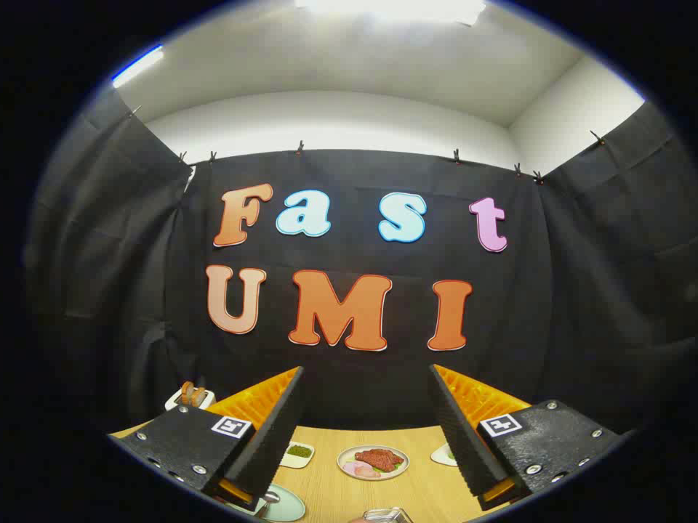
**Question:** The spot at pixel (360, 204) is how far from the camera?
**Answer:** 921 millimetres

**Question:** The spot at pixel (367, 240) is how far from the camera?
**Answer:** 882 millimetres

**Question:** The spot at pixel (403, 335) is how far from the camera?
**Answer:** 798 millimetres

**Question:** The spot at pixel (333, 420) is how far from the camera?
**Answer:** 734 millimetres

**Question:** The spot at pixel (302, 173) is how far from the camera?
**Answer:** 986 millimetres

